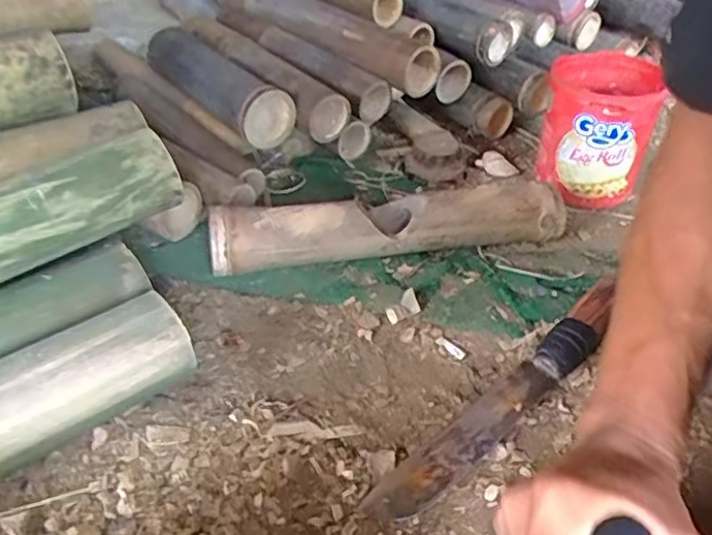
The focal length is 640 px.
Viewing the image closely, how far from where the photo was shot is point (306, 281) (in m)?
0.663

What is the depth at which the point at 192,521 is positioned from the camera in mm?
456

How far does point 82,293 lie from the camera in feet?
1.734

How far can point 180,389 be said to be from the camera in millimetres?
545

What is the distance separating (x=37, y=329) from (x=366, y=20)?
61.8 cm

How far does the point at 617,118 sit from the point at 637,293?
18.34 inches

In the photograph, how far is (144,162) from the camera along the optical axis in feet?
1.753

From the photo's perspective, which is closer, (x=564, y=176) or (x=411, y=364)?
(x=411, y=364)

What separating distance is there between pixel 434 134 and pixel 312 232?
1.000ft

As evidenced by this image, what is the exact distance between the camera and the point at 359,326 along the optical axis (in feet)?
2.061

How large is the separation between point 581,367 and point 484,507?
0.596 feet

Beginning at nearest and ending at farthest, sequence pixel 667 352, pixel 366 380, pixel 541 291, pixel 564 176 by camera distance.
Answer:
pixel 667 352 → pixel 366 380 → pixel 541 291 → pixel 564 176

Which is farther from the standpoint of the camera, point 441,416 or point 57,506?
point 441,416

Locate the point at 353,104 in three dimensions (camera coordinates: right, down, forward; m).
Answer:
(-0.003, -0.211, 0.828)

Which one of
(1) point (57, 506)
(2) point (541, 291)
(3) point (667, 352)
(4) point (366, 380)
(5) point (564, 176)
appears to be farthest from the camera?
(5) point (564, 176)

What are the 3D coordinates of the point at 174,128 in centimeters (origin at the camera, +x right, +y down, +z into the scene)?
(-22.7, -17.4, 80.0)

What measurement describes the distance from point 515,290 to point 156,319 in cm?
36.2

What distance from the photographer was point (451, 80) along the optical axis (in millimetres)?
943

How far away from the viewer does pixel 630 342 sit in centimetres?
34.4

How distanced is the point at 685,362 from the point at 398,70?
1.901ft

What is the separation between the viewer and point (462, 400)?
569 millimetres

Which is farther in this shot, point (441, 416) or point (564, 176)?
point (564, 176)

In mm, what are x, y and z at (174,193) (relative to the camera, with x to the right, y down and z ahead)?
(-159, -65, 560)
